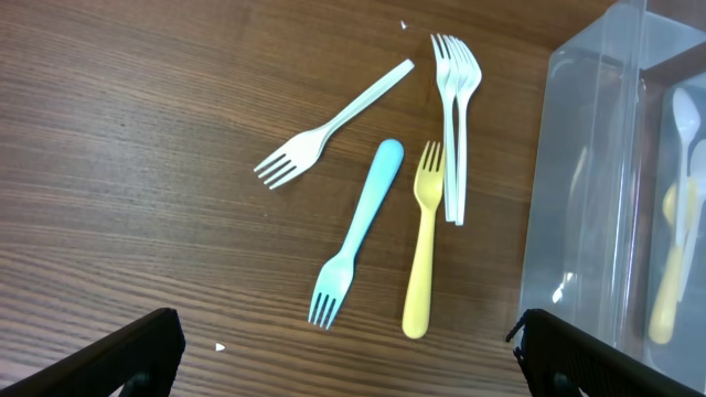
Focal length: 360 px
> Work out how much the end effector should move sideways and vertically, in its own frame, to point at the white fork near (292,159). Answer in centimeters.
It's 4.7 cm to the left and 2.4 cm down in the gripper's frame.
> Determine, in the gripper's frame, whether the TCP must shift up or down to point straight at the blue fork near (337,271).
In gripper coordinates, pointing straight at the blue fork near (337,271) requires the gripper to move down.
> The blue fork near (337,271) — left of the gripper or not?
Yes.
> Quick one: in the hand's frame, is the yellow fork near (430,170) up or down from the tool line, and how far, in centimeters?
You'd move 4.0 cm down.
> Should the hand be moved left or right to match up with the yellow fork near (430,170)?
Right for the yellow fork near (430,170).
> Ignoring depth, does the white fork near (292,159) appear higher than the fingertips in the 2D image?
Yes.
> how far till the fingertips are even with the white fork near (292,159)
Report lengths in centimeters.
Estimated 19.6 cm.
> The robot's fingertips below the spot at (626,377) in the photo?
No.
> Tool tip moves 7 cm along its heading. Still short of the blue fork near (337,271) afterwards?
Yes.
